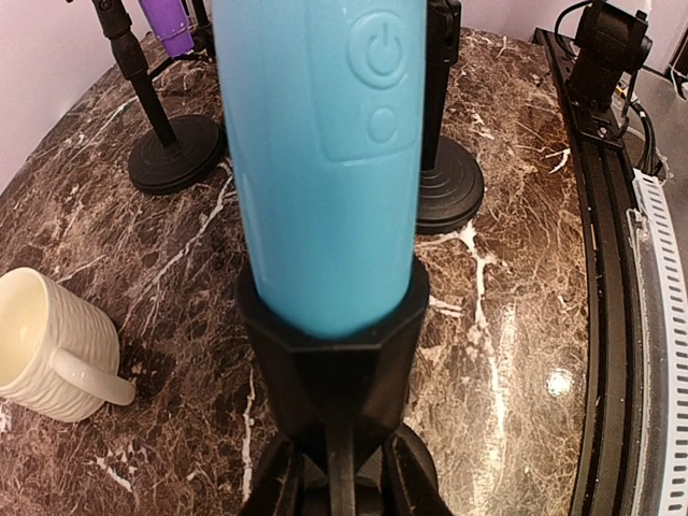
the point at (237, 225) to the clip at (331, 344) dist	0.261 m
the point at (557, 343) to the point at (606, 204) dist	0.169 m
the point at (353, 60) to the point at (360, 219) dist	0.023 m
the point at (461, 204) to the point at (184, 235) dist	0.237 m
